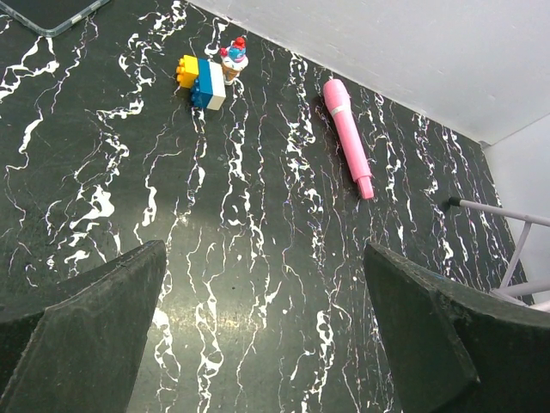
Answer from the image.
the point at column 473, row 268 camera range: 66.0 centimeters.
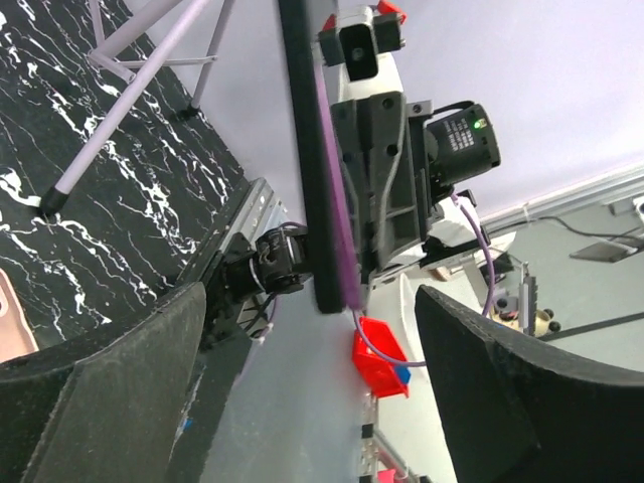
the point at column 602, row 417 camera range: 5.3 centimeters.
